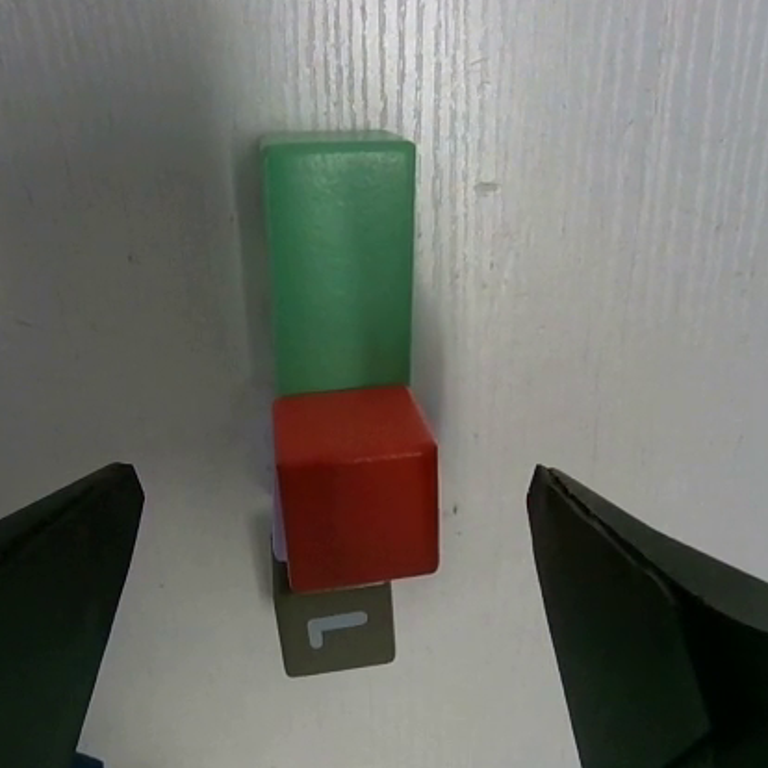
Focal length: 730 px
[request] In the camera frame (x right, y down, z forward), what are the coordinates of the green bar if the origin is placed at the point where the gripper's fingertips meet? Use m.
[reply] (0.001, -0.058, -0.009)
